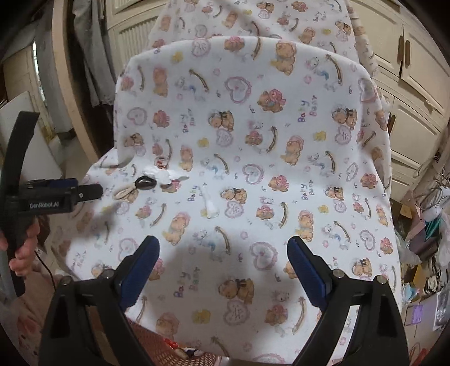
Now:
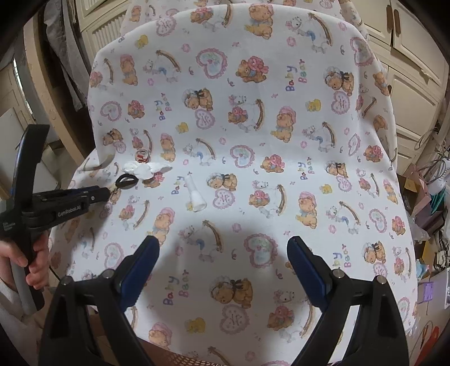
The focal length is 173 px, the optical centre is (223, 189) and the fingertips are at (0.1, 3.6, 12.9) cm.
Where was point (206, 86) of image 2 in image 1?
[230, 109]
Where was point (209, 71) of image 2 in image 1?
[235, 96]
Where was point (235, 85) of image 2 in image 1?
[255, 112]
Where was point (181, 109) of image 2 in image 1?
[204, 126]
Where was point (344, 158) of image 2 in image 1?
[342, 183]
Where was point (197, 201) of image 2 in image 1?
[211, 209]
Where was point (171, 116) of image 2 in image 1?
[194, 130]
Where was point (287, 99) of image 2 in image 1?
[297, 129]
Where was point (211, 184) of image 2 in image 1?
[224, 196]
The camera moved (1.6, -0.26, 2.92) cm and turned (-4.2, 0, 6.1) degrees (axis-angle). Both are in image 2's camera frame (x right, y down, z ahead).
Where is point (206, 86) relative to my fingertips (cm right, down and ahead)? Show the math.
In image 1: (230, 109)
Lens distortion: too large to triangulate
Depth by eye ≈ 16.9 cm
Right of the camera ≈ -1.9 cm
Down from the camera ≈ -11.6 cm
Offset = (right, down, depth) - fingertips = (-1.9, -11.6, 16.9) - (0.1, 3.6, 12.9) = (-2.0, -15.2, 4.0) cm
Is that point where the fingertips would close? no
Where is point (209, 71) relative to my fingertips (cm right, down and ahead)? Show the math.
In image 1: (235, 96)
Lens distortion: too large to triangulate
Depth by eye ≈ 15.4 cm
Right of the camera ≈ -1.5 cm
Down from the camera ≈ -12.8 cm
Offset = (right, down, depth) - fingertips = (-1.5, -12.8, 15.4) - (0.1, 3.6, 12.9) = (-1.6, -16.4, 2.5) cm
Is that point where the fingertips would close? no
